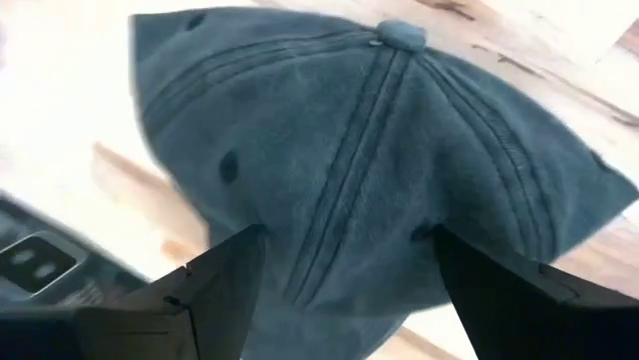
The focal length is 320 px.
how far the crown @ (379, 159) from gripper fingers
Approximately 1.1 inches.
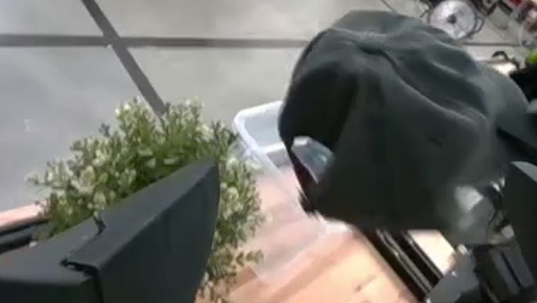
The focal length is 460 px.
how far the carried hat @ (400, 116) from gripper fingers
Approximately 7.4 inches.
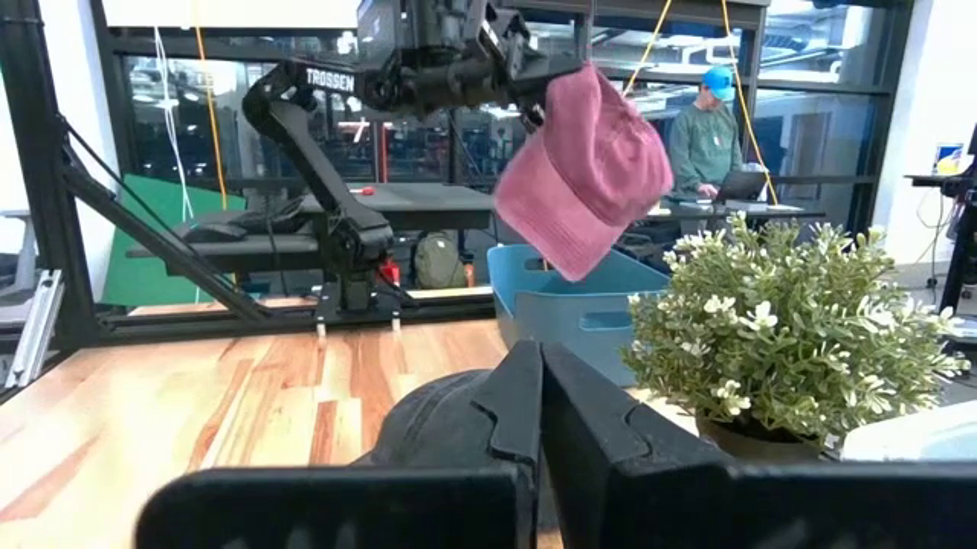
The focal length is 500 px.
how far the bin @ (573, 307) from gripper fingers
Approximately 16.1 inches.
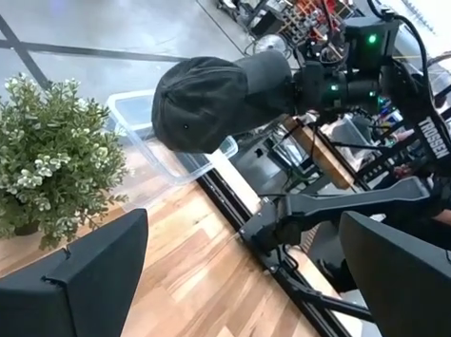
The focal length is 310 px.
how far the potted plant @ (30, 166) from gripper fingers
Approximately 11.6 inches.
